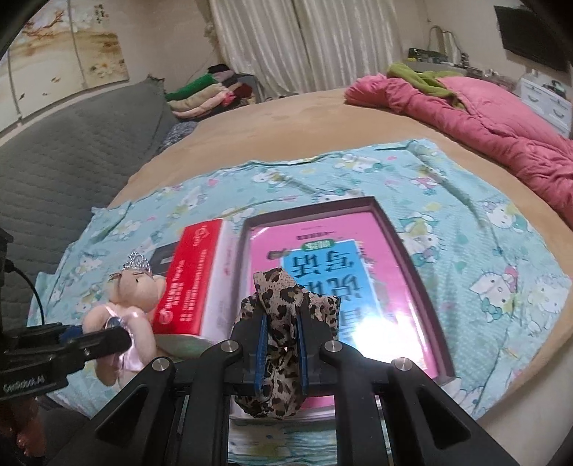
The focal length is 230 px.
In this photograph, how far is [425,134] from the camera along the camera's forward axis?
607 millimetres

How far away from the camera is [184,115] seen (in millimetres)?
1625

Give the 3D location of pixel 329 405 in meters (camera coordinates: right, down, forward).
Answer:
(0.044, 0.170, 0.174)

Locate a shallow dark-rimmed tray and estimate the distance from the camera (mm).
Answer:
[401,252], 276 mm

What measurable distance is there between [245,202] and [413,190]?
1.180 ft

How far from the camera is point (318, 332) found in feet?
0.292

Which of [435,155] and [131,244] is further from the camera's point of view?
[131,244]

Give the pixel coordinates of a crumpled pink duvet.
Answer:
[489,116]

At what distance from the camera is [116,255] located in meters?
0.472

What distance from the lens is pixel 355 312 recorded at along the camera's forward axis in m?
0.247

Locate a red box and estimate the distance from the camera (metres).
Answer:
(192, 279), 0.236 metres

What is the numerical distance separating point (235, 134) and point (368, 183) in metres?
0.731

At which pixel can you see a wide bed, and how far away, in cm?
(288, 116), 101.5 cm

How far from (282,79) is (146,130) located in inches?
72.47

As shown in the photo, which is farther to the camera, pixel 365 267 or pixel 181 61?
pixel 181 61

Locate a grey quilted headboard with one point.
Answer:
(68, 147)

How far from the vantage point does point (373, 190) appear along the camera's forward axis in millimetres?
429

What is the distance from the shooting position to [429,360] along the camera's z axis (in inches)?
7.06

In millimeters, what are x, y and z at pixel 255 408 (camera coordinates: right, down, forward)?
(-17, 95, 95)

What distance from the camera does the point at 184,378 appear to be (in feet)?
0.199

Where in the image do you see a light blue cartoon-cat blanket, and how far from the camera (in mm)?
(471, 220), 294 mm

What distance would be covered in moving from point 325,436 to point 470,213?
0.402 metres
